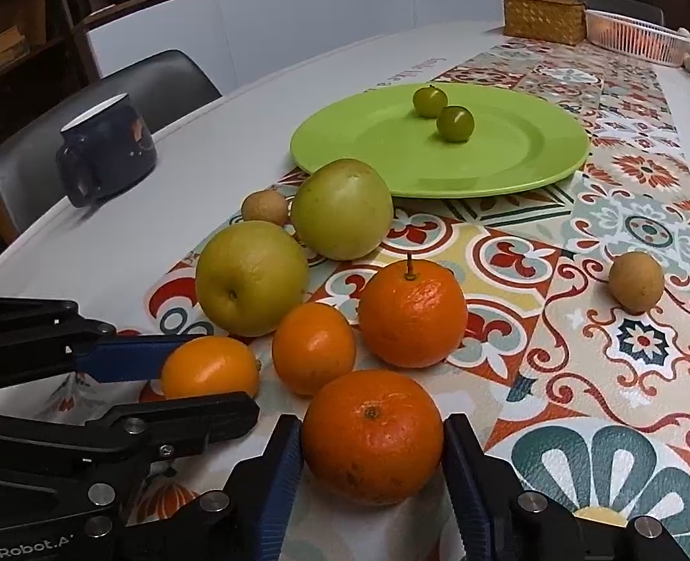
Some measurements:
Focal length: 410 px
pixel (150,500) depth (from camera) ... 126 mm.
farther from viewpoint pixel (56,302) vs pixel (458,447) ... Pixel (56,302).
pixel (341,274) / pixel (56,302) distance ... 137 mm.
